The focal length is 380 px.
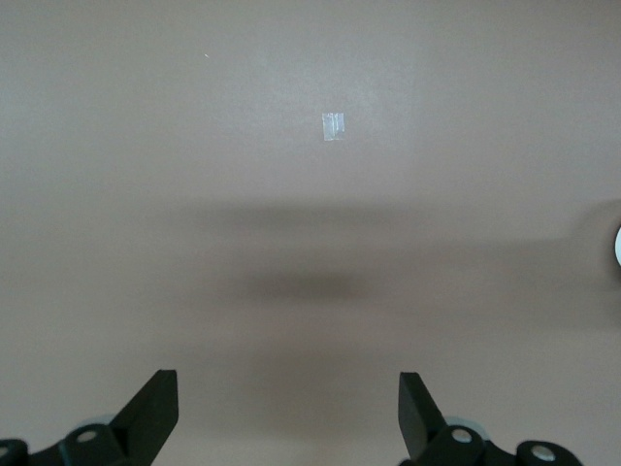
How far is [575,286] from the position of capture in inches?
18.71

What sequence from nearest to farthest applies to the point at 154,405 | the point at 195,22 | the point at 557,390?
the point at 154,405 → the point at 195,22 → the point at 557,390

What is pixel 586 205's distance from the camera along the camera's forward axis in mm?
449

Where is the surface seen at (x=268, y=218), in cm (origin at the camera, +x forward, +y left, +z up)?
(45.7, 5.5, 2.2)

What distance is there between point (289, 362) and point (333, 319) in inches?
3.35

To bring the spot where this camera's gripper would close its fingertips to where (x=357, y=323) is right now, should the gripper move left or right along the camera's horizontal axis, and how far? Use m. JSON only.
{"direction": "right", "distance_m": 0.067}

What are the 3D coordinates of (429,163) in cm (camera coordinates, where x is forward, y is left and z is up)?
(43.8, -13.5, 8.6)

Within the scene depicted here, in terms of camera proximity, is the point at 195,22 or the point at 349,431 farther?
the point at 349,431

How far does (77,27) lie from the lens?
0.406m

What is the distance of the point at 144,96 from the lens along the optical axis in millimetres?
423

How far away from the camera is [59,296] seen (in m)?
0.487

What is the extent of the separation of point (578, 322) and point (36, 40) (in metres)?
0.733

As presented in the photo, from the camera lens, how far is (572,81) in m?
0.414

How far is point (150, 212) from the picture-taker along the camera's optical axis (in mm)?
457

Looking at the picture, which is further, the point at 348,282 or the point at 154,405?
the point at 348,282

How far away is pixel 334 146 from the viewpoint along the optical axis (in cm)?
43.5

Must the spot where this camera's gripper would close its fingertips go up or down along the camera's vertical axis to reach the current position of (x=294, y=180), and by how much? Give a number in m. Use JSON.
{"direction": "up", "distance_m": 0.130}

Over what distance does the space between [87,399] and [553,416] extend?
65.3 centimetres

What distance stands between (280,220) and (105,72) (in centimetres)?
25.7

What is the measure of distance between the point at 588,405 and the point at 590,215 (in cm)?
27.1

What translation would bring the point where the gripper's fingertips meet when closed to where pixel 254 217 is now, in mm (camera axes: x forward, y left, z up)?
(293, 61, 86)

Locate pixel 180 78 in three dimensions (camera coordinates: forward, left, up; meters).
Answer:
(0.418, 0.148, 0.178)

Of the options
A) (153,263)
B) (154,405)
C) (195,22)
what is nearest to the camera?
(154,405)

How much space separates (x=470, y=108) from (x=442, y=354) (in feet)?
1.020

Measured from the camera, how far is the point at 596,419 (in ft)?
1.711

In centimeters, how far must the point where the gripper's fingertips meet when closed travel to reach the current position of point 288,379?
37.0

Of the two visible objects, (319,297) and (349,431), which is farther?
(349,431)
